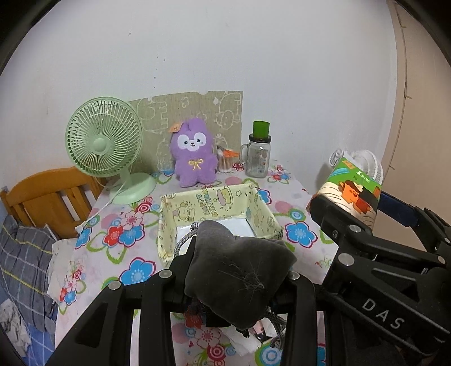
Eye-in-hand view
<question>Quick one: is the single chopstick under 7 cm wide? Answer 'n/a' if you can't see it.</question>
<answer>n/a</answer>
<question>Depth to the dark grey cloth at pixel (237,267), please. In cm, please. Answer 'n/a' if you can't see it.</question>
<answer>Around 7.5 cm.</answer>
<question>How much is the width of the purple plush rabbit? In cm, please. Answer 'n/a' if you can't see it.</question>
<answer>Around 13.3 cm.</answer>
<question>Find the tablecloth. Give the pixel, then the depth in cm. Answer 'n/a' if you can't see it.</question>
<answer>(135,225), 40.0 cm</answer>
